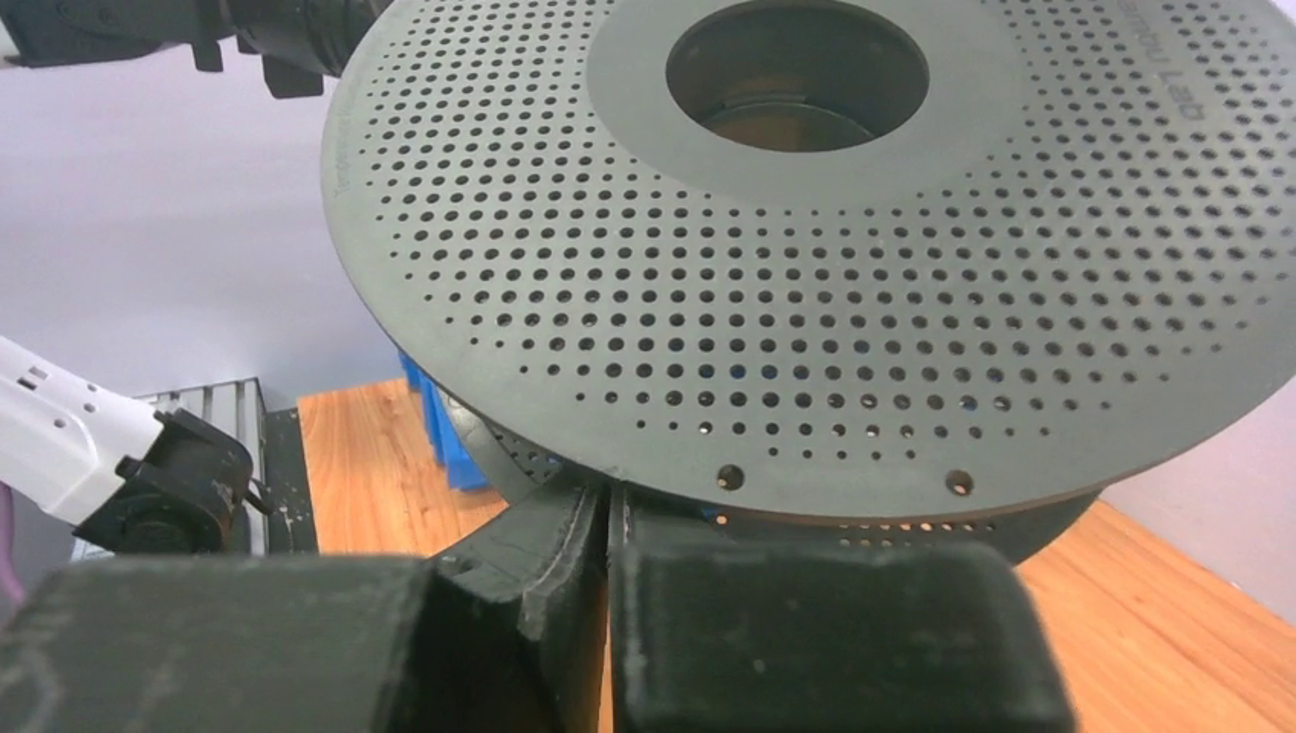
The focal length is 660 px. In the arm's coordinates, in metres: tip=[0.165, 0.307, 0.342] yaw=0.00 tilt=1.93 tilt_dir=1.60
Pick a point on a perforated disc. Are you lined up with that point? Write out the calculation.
Perforated disc: pixel (766, 275)
Spot straight below the gripper: (615, 442)
Offset right in the image ≈ 0.025 m
Offset up in the image ≈ -0.014 m (measured in the arm's xy plane; from this camera angle, the point appears above the landing spot)
Image right, in the arm's axes = (cos(yaw), sin(yaw)) = (cos(0.00), sin(0.00)) = (1.000, 0.000)
Image up, in the arm's axes = (-sin(yaw), cos(yaw)) = (0.000, 1.000)
Move = offset right × image right + offset up × image up = 0.025 × (1.000, 0.000) + (-0.014) × (0.000, 1.000) = (0.025, -0.014) m
New position = tip + move = (0.165, 0.307) + (0.025, -0.014) = (0.190, 0.293) m
Distance to move = √(0.025² + (-0.014)²) = 0.029 m
Lined up (within 0.02 m)? 0.029 ≥ 0.02, so no
